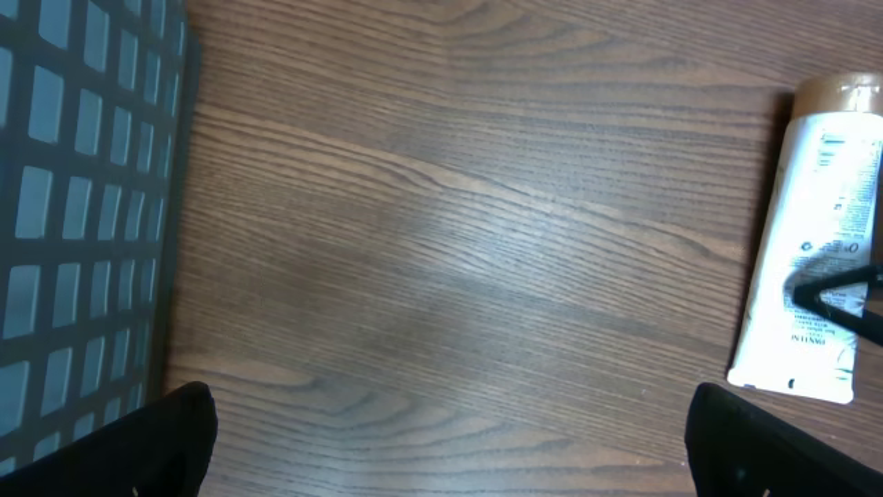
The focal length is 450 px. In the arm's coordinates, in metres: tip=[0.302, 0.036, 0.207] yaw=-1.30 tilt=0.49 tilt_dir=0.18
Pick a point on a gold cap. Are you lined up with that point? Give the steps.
Gold cap: at (845, 91)
Spot straight below the gripper: (426, 308)
Gap right in the picture ≈ 0.266 m
Gap up in the picture ≈ 0.142 m
Picture right, in the arm's axes = (cos(yaw), sin(yaw)) = (cos(-1.30), sin(-1.30)) = (0.267, -0.964)
Picture up, in the arm's axes = (-sin(yaw), cos(yaw)) = (0.964, 0.267)
Move = gap right × picture right + gap up × picture up = 0.266 × (0.267, -0.964) + 0.142 × (0.964, 0.267) = (0.208, -0.219) m
New position = tip + move = (0.302, 0.036) + (0.208, -0.219) = (0.510, -0.183) m
Distance to move = √(0.208² + (-0.219)²) = 0.302 m
Lined up (within 0.02 m)? 0.302 ≥ 0.02, so no
